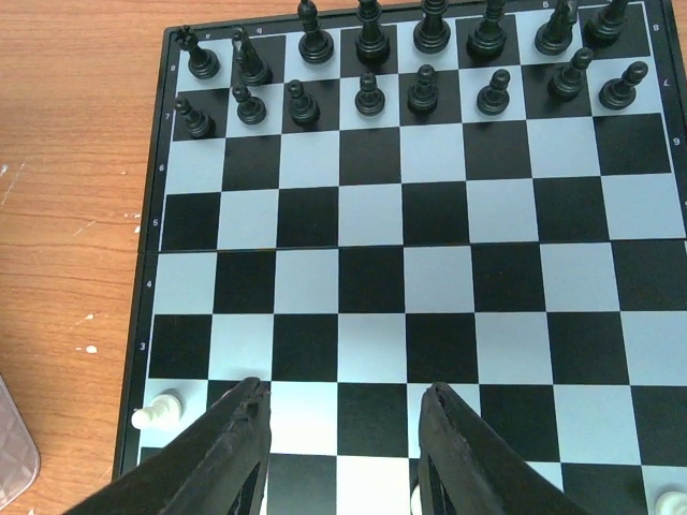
> which of pixel (474, 52) and pixel (569, 347) does the camera see from farther away
[A] pixel (474, 52)
[B] pixel (569, 347)
A
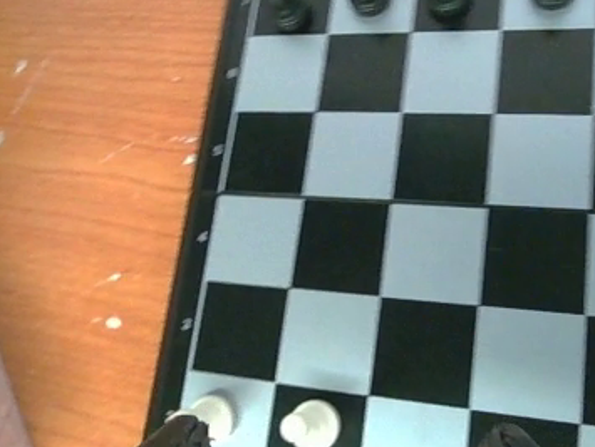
> which of pixel (41, 434) and pixel (320, 370) does the camera see from farther away
[A] pixel (41, 434)
[B] pixel (320, 370)
A
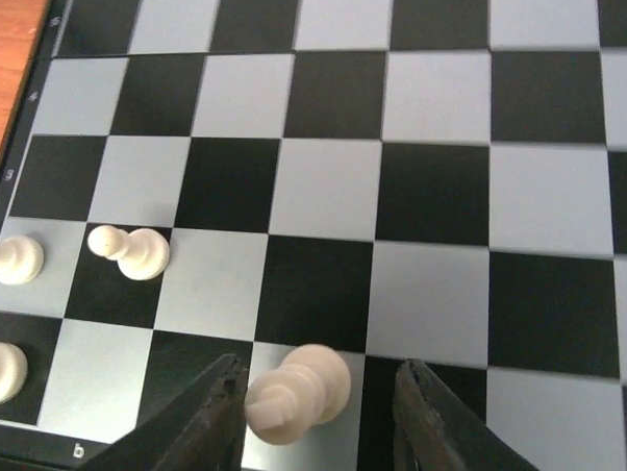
> which of pixel (378, 422) and pixel (185, 159) does the camera see from farther away
[A] pixel (378, 422)
[B] pixel (185, 159)
B
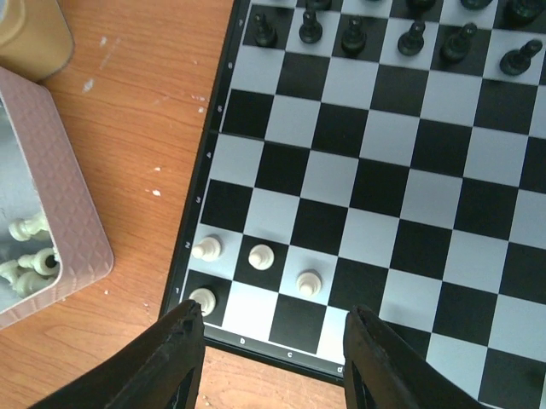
> which of pixel (59, 82) and pixel (504, 270) does the camera see from farther away
[A] pixel (504, 270)
[B] pixel (59, 82)
B
